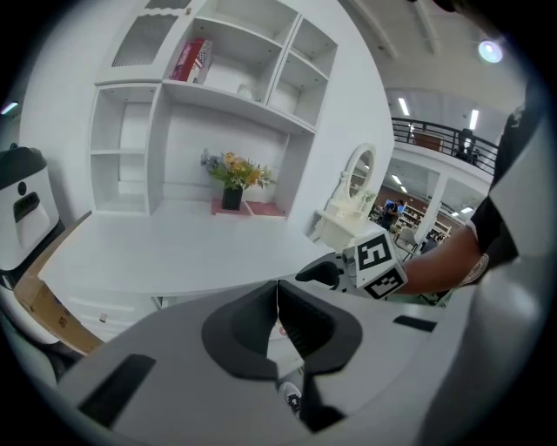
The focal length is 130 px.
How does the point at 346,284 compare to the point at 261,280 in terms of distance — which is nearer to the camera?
the point at 346,284

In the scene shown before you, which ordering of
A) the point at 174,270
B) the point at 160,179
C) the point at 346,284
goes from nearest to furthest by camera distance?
the point at 346,284 < the point at 174,270 < the point at 160,179

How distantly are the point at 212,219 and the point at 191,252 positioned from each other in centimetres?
23.0

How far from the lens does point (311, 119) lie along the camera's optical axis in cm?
60.0

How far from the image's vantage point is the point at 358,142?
1.133m

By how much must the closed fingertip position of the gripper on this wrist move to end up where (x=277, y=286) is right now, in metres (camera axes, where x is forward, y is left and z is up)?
(-0.010, 0.008, 0.000)

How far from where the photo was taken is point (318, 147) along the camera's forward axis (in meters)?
0.941

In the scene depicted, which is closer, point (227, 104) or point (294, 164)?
point (227, 104)

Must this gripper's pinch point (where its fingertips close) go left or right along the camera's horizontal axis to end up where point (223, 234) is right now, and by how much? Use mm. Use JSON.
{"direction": "left", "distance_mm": 219}

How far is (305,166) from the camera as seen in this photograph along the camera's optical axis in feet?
2.228

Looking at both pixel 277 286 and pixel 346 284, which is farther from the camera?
pixel 346 284

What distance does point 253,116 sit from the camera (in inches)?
22.45

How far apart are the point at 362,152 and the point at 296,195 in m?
1.056

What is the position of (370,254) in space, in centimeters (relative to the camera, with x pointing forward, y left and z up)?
(17.0, -13.9, -5.2)

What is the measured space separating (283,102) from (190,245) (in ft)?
3.012

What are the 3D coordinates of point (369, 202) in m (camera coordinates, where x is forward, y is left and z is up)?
(1.575, -1.255, 0.240)

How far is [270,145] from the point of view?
0.768 metres

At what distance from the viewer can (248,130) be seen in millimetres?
664

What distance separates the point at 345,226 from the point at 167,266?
118.7 centimetres

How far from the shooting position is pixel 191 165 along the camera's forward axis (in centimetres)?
60.9

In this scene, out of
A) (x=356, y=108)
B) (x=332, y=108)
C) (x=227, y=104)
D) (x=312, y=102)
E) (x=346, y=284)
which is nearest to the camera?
(x=346, y=284)

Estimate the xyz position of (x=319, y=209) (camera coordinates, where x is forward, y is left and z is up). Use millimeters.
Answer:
(1291, -427, 107)

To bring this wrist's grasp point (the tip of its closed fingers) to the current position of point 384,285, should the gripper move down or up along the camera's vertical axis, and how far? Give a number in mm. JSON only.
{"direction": "down", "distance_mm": 42}

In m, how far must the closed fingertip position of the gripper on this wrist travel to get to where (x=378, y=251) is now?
0.147

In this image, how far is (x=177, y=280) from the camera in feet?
0.843

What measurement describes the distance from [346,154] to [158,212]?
151.0 centimetres

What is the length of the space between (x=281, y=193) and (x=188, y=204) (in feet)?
1.839
